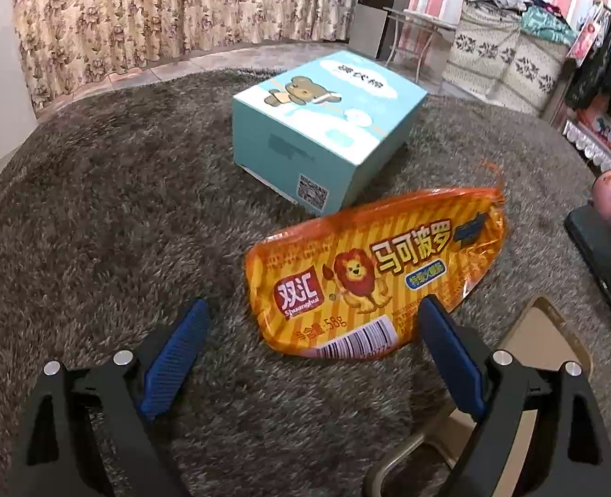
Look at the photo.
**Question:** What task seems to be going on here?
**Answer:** Picking up or placing a packaged snack

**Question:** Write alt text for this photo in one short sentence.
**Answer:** An orange snack package with a cartoon lion lies near a light blue box on a fuzzy grey-brown surface.

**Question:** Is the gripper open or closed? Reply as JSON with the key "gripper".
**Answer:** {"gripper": "open"}

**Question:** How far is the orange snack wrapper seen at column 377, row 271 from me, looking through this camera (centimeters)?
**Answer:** 11.7 centimetres.

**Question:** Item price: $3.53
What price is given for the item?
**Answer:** $3.53

